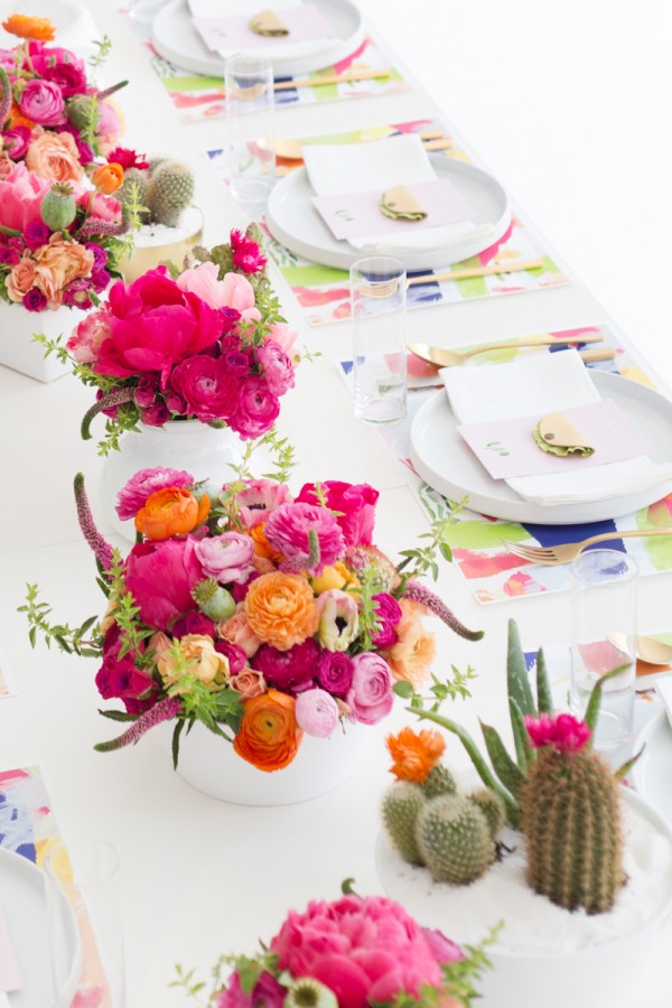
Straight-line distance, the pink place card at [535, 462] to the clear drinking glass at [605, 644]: 1.0 ft.
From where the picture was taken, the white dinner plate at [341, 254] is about 7.9 ft away.
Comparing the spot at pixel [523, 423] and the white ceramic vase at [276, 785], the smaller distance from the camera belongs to the white ceramic vase at [276, 785].
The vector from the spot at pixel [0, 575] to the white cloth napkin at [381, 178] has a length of 2.6 ft.
